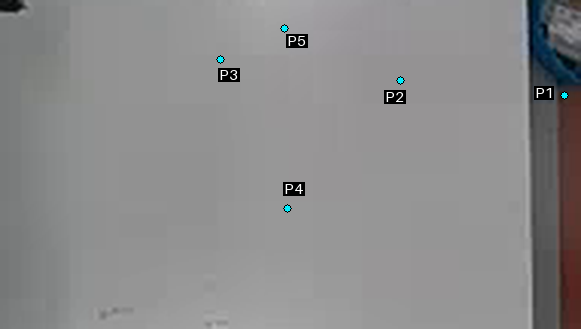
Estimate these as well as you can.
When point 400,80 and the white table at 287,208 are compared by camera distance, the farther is point 400,80.
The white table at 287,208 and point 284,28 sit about 95 millimeters from each other.
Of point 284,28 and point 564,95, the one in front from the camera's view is point 284,28.
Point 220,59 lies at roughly 320 millimeters from the camera.
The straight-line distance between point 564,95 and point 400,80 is 2060 millimeters.
